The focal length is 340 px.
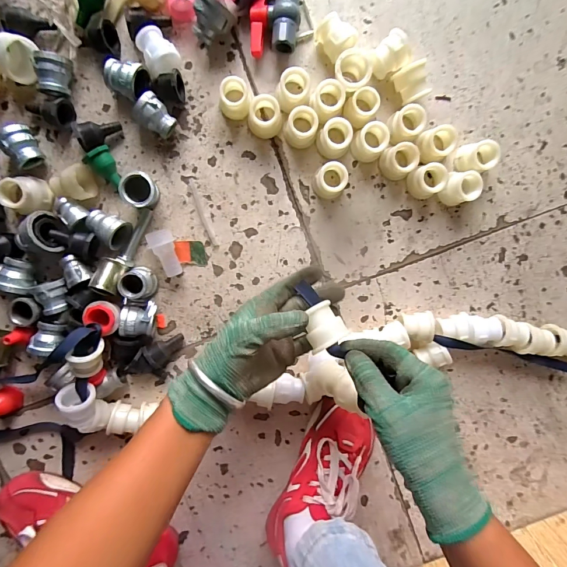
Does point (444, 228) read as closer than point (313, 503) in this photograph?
No

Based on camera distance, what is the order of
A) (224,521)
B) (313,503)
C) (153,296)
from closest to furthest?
(313,503), (153,296), (224,521)

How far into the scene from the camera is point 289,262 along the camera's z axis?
46.4 centimetres

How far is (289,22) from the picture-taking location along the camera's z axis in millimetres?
403

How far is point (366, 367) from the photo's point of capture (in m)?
0.29

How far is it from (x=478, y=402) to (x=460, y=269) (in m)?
0.20

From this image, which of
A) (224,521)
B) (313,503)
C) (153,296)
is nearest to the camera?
(313,503)

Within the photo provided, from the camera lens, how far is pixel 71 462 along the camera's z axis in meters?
0.48

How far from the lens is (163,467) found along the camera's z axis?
27.6 cm

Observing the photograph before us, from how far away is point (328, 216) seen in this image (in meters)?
0.46

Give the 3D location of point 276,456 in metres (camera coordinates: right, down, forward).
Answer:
(-0.010, 0.249, 0.496)

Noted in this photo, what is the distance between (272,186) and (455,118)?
0.846 ft

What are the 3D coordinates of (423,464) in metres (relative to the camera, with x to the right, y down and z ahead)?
(0.104, 0.134, 0.256)

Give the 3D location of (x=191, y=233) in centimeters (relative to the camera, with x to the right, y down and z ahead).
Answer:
(-12.1, -6.5, 45.2)

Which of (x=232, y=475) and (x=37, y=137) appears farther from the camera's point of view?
(x=232, y=475)

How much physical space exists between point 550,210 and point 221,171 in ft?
1.48

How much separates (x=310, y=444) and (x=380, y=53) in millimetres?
494

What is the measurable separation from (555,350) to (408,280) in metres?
0.21

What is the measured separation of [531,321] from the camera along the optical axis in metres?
0.49

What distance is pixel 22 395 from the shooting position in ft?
1.54

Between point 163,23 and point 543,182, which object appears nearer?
point 163,23

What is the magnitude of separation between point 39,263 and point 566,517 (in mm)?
834

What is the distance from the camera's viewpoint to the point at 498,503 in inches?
20.83
